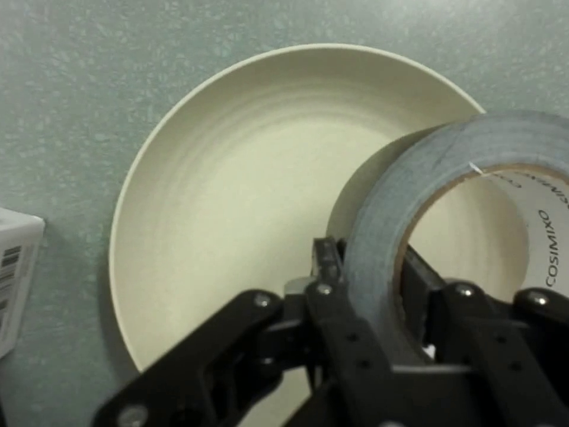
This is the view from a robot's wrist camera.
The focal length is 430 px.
How far is it from point column 13, row 304 over to point column 421, row 279?
[A] 5.2 inches
[B] 9.4 inches
[C] 2.8 inches
Answer:
[B] 9.4 inches
depth from camera for point column 301, row 292
[A] 11.0 inches
[B] 2.5 inches
[C] 1.2 inches
[D] 5.3 inches
Answer:
[D] 5.3 inches
In this picture, how far from the camera is point column 376, row 165?
[A] 17.1 inches
[B] 27.6 inches
[C] 6.5 inches
[D] 10.5 inches
Answer:
[C] 6.5 inches
What's the camera depth reading for point column 540, row 407?
[A] 2.9 inches
[B] 1.4 inches
Answer:
[A] 2.9 inches
Is the camera closer to point column 13, row 304 than to point column 421, row 279?
[A] No
[B] Yes
Answer:
[A] No
How far off is point column 281, row 153 from whoever took this picture?
[A] 3.2 inches
[B] 10.8 inches
[C] 1.7 inches
[D] 5.9 inches
Answer:
[B] 10.8 inches
I want to know how far point column 245, row 139 is from the camera.
[A] 48.0 inches
[B] 22.7 inches
[C] 10.7 inches
Answer:
[C] 10.7 inches
Please estimate how far point column 540, row 407 lies from point column 245, row 139.
[A] 4.1 inches
[B] 8.8 inches
Answer:
[B] 8.8 inches
